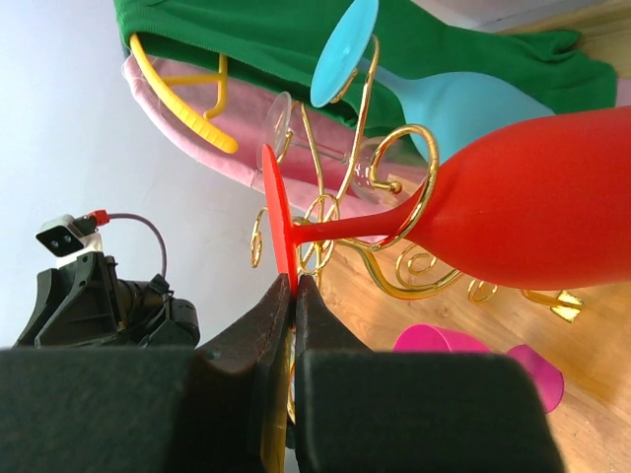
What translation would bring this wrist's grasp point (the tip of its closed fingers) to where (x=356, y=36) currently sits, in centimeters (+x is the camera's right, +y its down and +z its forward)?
(3.3, -13.8, 7.9)

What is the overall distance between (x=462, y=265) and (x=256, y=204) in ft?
2.59

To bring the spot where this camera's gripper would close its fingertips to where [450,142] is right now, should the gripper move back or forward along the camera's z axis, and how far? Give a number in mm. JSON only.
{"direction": "forward", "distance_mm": 113}

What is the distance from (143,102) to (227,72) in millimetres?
83

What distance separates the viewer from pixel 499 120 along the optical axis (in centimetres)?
25.6

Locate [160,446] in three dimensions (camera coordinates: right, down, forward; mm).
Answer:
(-12, 16, 29)

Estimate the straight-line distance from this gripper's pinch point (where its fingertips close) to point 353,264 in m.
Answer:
0.66

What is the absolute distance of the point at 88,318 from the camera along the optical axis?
1.318 feet

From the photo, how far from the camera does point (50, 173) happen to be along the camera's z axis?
735mm

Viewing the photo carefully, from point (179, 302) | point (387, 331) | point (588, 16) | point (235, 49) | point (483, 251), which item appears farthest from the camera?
point (387, 331)

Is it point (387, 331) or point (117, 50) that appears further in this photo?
point (117, 50)

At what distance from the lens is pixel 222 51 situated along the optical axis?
0.29 m

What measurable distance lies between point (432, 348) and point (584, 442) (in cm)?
16.9

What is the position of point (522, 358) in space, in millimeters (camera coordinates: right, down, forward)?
(241, 143, 438)

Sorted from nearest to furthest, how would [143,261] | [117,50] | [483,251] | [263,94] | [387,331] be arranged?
1. [483,251]
2. [263,94]
3. [387,331]
4. [117,50]
5. [143,261]

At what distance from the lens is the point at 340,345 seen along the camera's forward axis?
3.18 inches

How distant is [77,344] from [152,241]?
1.567 feet

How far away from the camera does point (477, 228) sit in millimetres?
136

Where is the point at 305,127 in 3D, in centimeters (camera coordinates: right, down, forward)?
(-0.6, -9.2, 33.1)

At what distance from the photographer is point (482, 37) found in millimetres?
486

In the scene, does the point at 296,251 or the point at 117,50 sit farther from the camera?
the point at 117,50

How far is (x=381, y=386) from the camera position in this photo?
32 mm

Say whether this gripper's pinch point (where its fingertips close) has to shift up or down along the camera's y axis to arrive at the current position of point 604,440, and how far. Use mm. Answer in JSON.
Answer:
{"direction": "down", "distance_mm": 174}

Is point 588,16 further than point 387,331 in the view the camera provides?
No

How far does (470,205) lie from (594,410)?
1.198 ft

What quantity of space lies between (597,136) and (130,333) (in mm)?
542

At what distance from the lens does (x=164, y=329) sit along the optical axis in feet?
1.72
